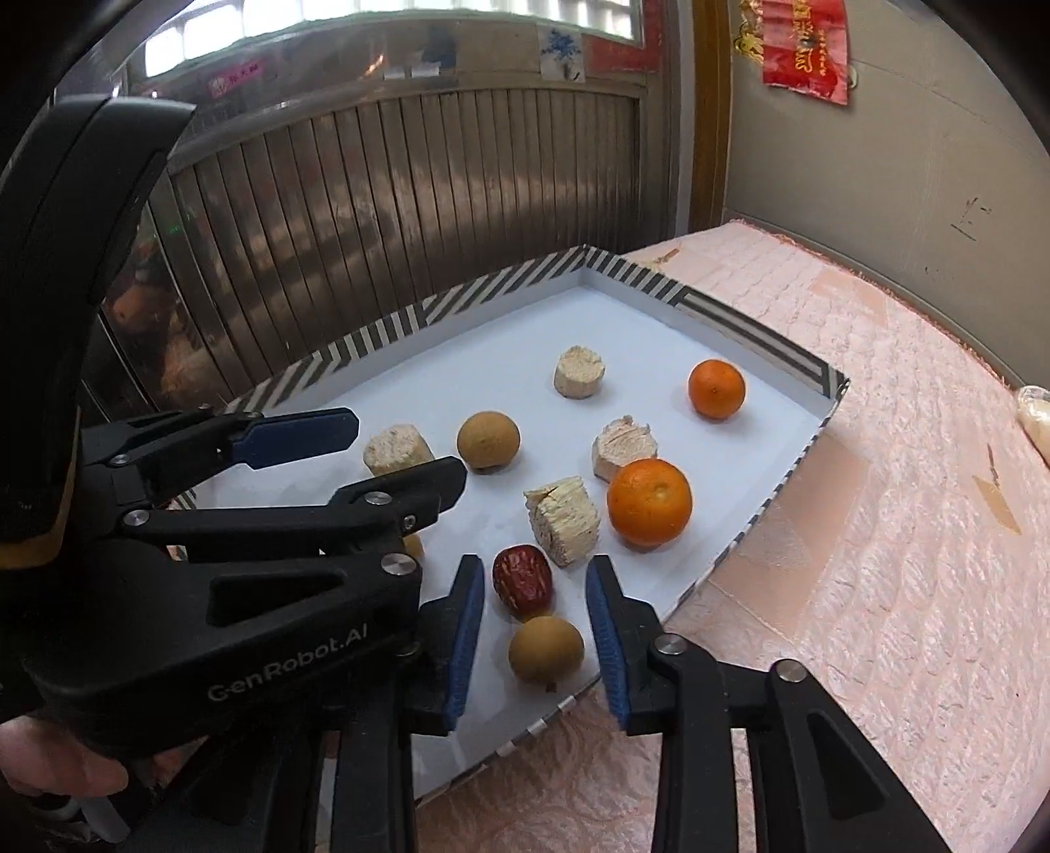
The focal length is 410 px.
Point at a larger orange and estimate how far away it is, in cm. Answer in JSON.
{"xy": [650, 496], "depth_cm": 14.2}
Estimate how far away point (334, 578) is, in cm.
6.5
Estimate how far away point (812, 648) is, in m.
0.12
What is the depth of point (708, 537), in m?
0.16
